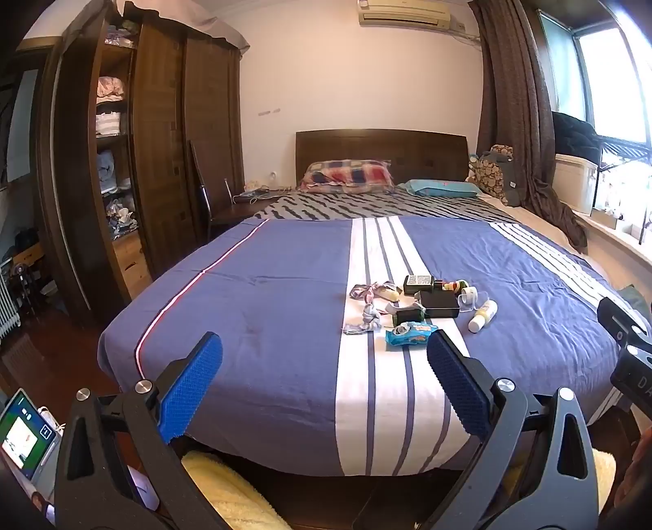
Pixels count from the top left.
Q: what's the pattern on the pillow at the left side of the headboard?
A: plaid / checked
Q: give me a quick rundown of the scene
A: It's a bedroom with a large bed in the middle, and a group of small items including a blue packet and some black boxes is lying on it. A dark wooden wardrobe with an open section of folded clothes stands on the left, and a window with a long brown curtain is on the right. Black gripper jaws with blue pads reach in from the bottom, and part of a laptop shows at the lower left.
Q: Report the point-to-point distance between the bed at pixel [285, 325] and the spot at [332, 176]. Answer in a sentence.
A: Between the bed at pixel [285, 325] and the spot at [332, 176], the distance is 56.1 inches.
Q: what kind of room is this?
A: a bedroom
